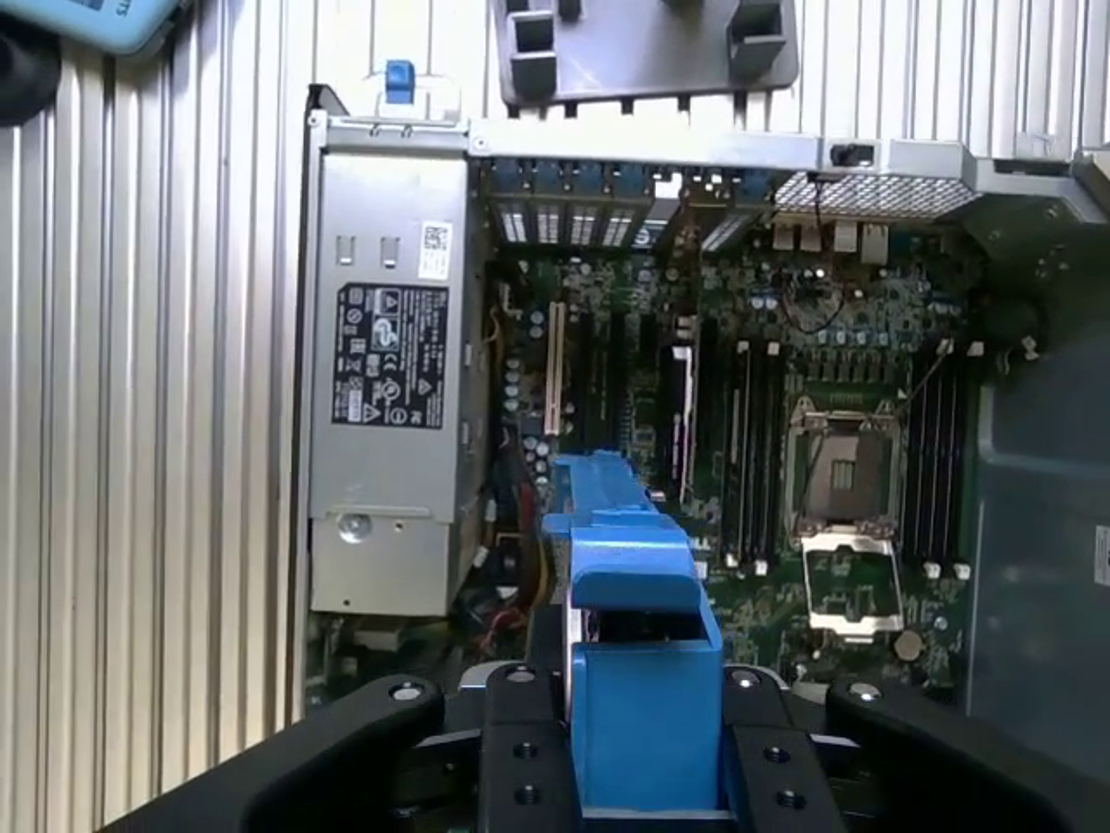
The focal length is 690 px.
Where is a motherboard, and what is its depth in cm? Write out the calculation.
Pixel: (784, 386)
Edge pixels: (504, 442), (970, 463)
Size in the image = sqrt((970 - 504)^2 + (463 - 442)^2) = 466 px
Real size: about 31.8 cm
Distance = focal length * real size / size in the image = 690 * 31.8 / 466 = 47.1 cm
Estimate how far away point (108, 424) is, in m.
0.49
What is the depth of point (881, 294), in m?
0.47
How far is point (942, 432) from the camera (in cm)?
46.6
